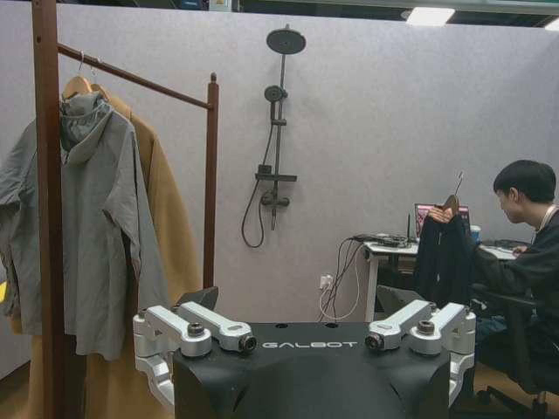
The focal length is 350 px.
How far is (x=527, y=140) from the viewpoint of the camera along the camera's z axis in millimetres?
2283

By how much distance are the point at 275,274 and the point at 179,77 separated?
1.506 meters

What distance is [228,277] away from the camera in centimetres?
243.8

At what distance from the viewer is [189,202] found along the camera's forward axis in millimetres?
2355

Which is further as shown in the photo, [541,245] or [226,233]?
[226,233]

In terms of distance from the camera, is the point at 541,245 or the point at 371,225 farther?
the point at 371,225

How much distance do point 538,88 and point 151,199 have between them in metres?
2.566

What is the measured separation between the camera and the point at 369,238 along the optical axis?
2130mm

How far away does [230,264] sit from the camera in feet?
7.969

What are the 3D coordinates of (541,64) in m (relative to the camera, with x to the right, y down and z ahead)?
(1.700, -0.984, 2.234)

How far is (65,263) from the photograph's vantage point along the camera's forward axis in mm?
946

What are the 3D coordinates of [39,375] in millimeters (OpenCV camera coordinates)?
(-700, 468, 987)

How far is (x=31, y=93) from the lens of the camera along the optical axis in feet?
7.745

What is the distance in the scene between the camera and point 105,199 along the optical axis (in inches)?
35.07

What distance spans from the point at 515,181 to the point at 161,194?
136.1 cm

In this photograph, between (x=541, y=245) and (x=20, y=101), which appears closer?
(x=541, y=245)

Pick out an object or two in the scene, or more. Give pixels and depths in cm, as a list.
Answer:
- clothes rack [46,219]: 86.4 cm
- garment [445,258]: 122.6 cm

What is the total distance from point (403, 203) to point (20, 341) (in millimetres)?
2384
